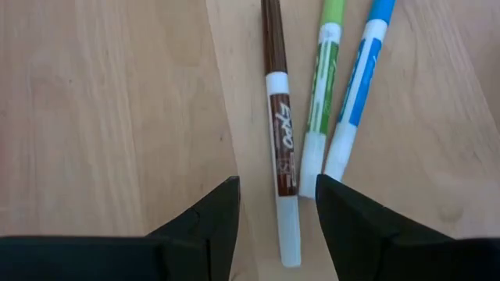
- Suppose a haze effect is added that grows stronger toward the bottom of the picture; which of the green marker at (330, 31) or the blue marker at (356, 94) looks hazier?
- the blue marker
- Scanning this image right to left, as in Arabic, would you reach the green marker at (330, 31) after or before the centre?
- before
- Suppose someone exchanges the positions of the blue marker at (356, 94) and the brown marker at (275, 55); where would the brown marker at (275, 55) sit relative to the blue marker at (356, 94) in the photo, left or right?
- right
- If you slide a sheet of paper up over the printed photo from its bottom edge, which of the blue marker at (356, 94) or the green marker at (330, 31) gets hidden first?
- the blue marker
- Looking from the camera, where would a wedge on the brown marker at (275, 55) stop it from drifting sideways into the blue marker at (356, 94), left or right?
- right
